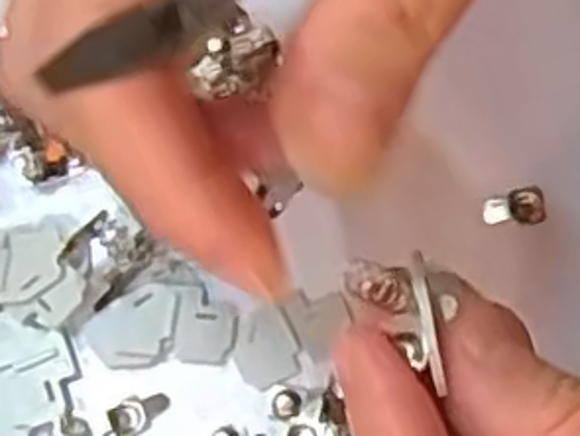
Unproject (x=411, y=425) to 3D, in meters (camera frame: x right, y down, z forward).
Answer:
(0.017, 0.029, 0.154)

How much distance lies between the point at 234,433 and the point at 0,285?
60 millimetres

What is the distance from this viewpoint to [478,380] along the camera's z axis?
161mm

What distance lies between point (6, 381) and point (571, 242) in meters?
0.13

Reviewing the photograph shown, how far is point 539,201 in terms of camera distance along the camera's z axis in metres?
0.25

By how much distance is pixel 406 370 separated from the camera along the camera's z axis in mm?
158

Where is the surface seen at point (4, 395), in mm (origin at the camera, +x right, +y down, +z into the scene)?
(-60, 38, 245)

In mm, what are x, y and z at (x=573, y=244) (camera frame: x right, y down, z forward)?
(63, 6, 245)

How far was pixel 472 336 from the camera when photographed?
0.535 ft

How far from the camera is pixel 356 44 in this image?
0.15 meters

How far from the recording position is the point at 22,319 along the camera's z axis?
247 millimetres

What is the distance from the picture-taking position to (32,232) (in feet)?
0.82

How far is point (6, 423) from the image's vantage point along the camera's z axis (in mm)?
243

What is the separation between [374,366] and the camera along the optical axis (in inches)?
6.23
